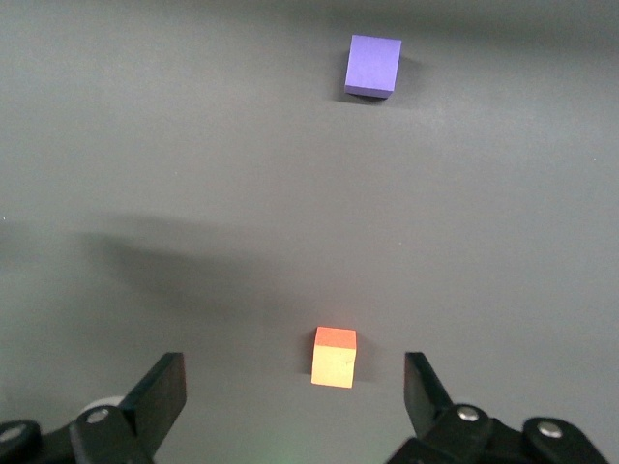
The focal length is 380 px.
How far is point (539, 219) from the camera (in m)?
0.534
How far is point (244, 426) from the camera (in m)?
0.638
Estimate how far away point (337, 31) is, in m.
0.510
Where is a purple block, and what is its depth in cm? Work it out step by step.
Position in the image: (374, 55)
Endpoints: (348, 63), (396, 70)
Size in the image = sqrt((396 - 348)^2 + (70 - 63)^2) = 49 px
Physical size ≈ 6.1 cm
Distance = focal length * physical size / size in the image = 380 * 6.1 / 49 = 47.3 cm
